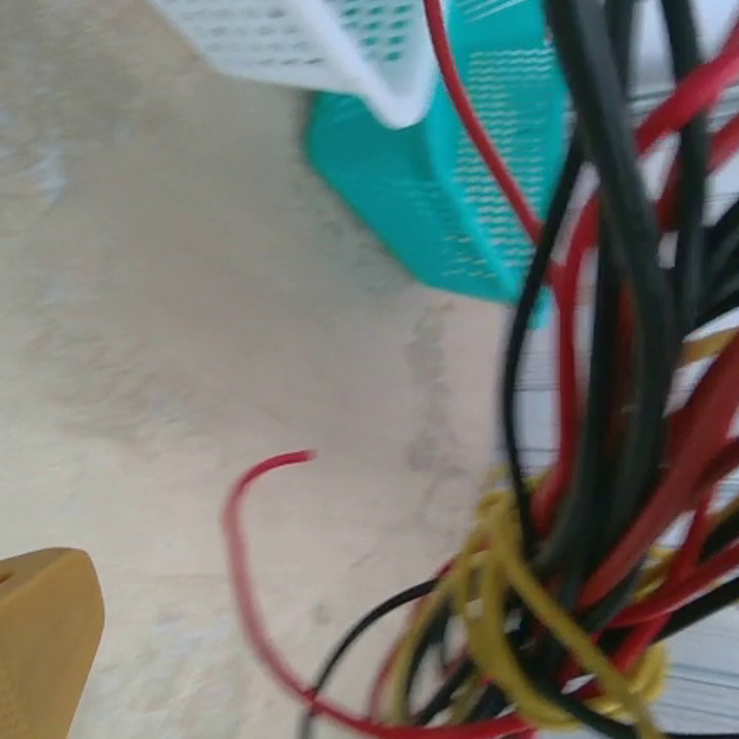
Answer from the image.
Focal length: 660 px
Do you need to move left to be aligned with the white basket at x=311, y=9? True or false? true
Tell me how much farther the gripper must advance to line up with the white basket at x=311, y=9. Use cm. 19.6 cm
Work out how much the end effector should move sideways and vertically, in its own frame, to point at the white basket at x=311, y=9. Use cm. left by 3.9 cm and up by 7.2 cm
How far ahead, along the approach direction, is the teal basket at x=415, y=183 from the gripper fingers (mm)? 302 mm
